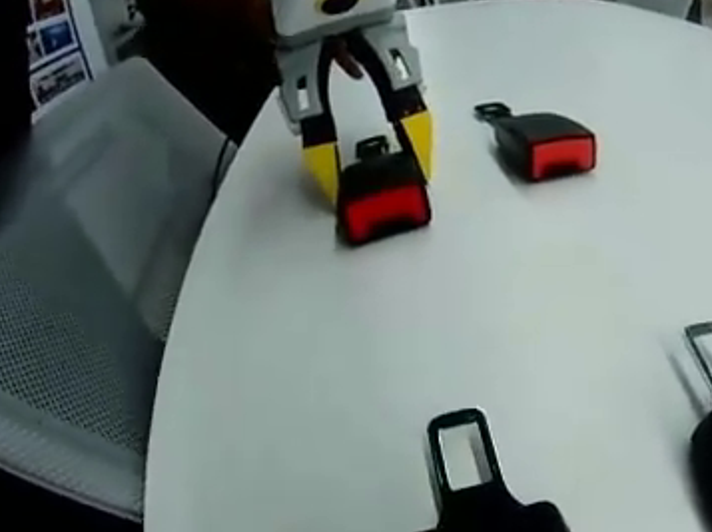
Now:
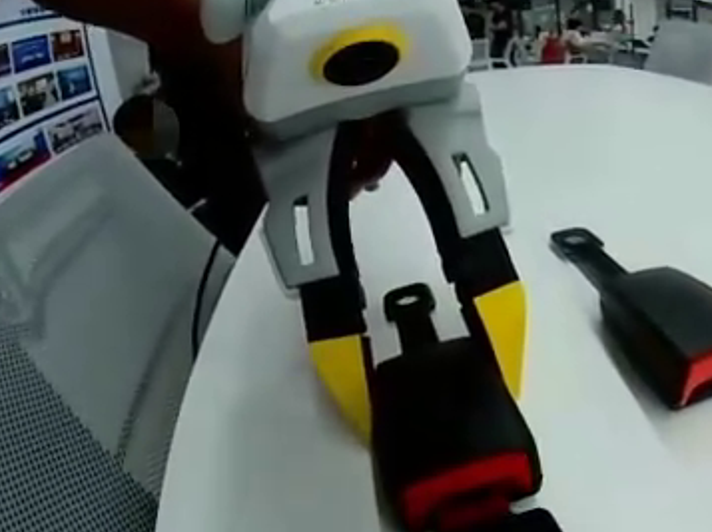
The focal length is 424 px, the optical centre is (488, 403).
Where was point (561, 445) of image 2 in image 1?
[454, 199]
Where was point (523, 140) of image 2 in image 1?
[476, 54]
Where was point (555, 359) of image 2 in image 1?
[460, 165]
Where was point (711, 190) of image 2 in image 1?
[620, 83]
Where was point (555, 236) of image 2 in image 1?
[478, 107]
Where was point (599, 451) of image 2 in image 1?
[477, 200]
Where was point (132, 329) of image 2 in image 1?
[163, 190]
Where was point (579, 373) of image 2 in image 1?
[473, 170]
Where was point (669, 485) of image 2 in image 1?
[519, 212]
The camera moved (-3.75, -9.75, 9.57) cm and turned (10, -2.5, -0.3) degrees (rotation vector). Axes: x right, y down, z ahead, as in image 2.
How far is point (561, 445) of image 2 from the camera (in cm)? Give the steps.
In image 1: (454, 199)
Lens distortion: too large to triangulate
Depth by eye: about 16.0 cm
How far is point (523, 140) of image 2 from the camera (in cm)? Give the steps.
In image 1: (476, 54)
Lens distortion: too large to triangulate
Depth by eye: about 45.7 cm
